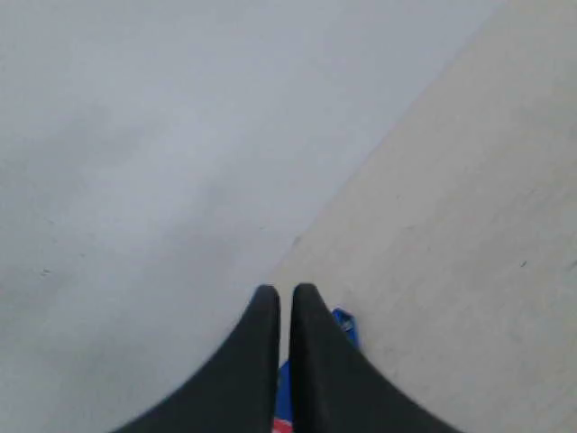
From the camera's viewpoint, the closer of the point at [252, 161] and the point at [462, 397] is the point at [462, 397].
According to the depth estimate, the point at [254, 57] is 60.2cm from the camera.
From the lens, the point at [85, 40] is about 57.3cm away.
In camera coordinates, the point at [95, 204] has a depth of 68.9cm.
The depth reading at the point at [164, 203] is 69.8cm.
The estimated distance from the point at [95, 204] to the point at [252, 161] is 25.2cm.
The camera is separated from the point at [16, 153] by 63.8cm.
